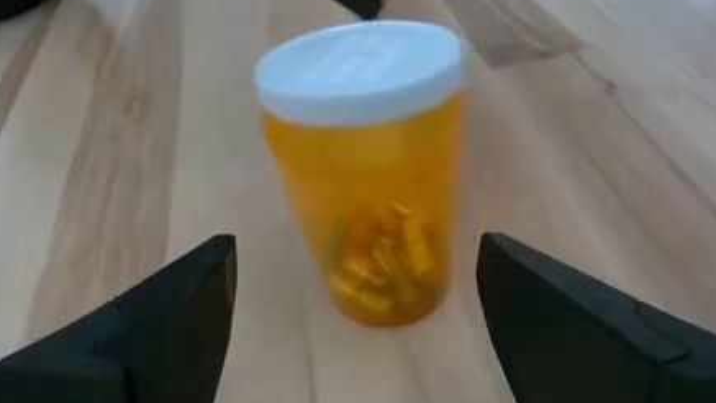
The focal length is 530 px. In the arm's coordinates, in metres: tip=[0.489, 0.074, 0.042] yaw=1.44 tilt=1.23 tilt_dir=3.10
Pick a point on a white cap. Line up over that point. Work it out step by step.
White cap: at (356, 74)
Where the gripper would land: (391, 364)
Gap right in the image ≈ 0.005 m (measured parallel to the ground, though from here the point appears left of the landing spot)
Gap up in the image ≈ 0.024 m
Image right, in the arm's axes = (cos(yaw), sin(yaw)) = (cos(1.44), sin(1.44)) = (0.130, 0.991)
Image up, in the arm's axes = (-sin(yaw), cos(yaw)) = (-0.991, 0.130)
Move = gap right × image right + gap up × image up = 0.005 × (0.130, 0.991) + 0.024 × (-0.991, 0.130) = (-0.023, 0.008) m
Goal = tip + move = (0.489, 0.074) + (-0.023, 0.008) = (0.466, 0.082) m
Length of the move = √((-0.023)² + 0.008²) = 0.024 m
Lined up to begin with (within 0.02 m)? 0.024 ≥ 0.02, so no
